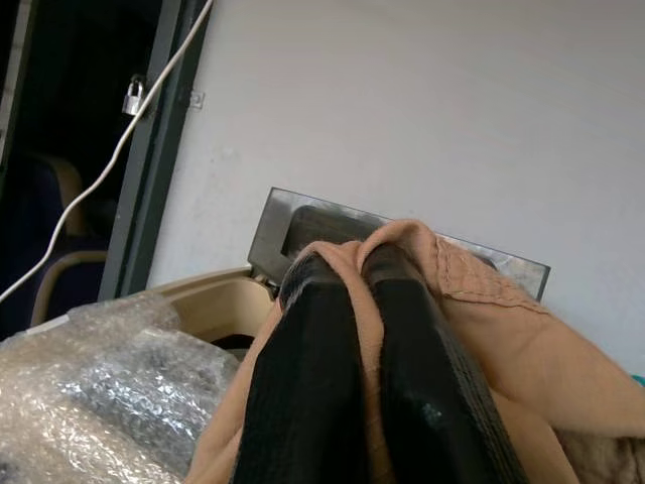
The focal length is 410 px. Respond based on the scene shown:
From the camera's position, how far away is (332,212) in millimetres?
662

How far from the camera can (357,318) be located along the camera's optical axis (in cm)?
6.7

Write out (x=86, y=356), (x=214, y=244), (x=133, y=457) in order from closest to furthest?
(x=133, y=457), (x=86, y=356), (x=214, y=244)

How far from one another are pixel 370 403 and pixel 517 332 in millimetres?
43

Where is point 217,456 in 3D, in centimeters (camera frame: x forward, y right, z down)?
(8.9, -2.3, 4.7)

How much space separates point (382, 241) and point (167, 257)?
91.5 cm

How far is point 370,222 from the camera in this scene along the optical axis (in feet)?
2.12

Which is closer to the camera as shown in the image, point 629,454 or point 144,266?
point 629,454

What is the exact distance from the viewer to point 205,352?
0.33m

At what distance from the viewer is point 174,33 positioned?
867 mm

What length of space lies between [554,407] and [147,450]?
0.27m

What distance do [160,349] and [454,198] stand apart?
0.50m

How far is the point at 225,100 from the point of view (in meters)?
0.86

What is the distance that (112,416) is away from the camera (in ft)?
0.93

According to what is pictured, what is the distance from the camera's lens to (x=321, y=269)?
0.08 meters

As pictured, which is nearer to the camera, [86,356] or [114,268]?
[86,356]

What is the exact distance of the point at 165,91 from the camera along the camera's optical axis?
0.88 m

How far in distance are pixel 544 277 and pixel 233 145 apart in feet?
2.05

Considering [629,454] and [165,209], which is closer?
[629,454]

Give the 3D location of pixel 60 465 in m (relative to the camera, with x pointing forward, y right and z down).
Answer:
(0.261, -0.165, 0.145)

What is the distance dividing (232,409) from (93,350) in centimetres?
30.0

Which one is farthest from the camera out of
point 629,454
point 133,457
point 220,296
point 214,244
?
point 214,244

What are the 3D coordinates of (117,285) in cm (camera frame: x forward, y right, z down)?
(88.5, -44.1, 10.5)
